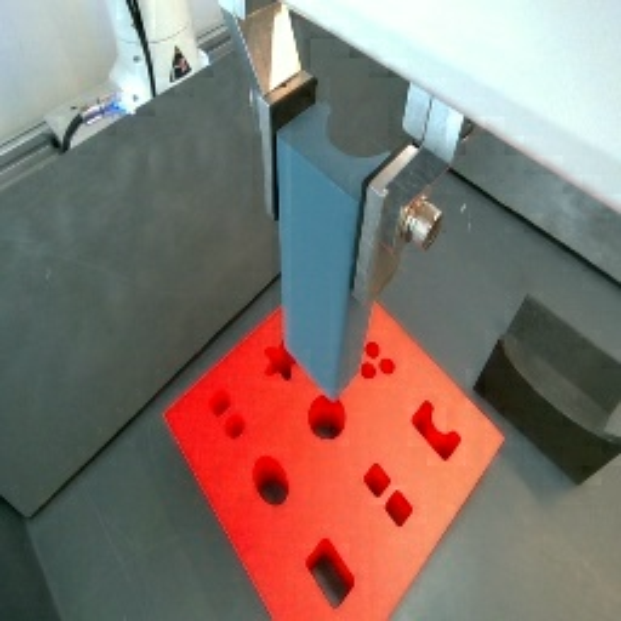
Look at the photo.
The red slab located at (209,437) is how far from the camera in centimeters? Roughly is fine. Number only. 35
Pixel (64,568) is less than 70 centimetres from camera, true? True or false? true
Not the pixel distance, the real one: how far is the blue-grey upright bar located at (323,268) from the red slab located at (209,437) in centimeters? Roughly is fine. Number only. 25
Determine whether the blue-grey upright bar located at (323,268) is positioned at a distance of less than 7 centimetres from the camera. True or false? false
